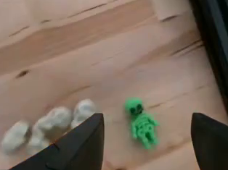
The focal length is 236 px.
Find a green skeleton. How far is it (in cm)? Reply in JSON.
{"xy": [141, 124], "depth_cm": 15.0}
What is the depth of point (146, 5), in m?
0.153
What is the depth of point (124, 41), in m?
0.151
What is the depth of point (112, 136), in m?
0.151
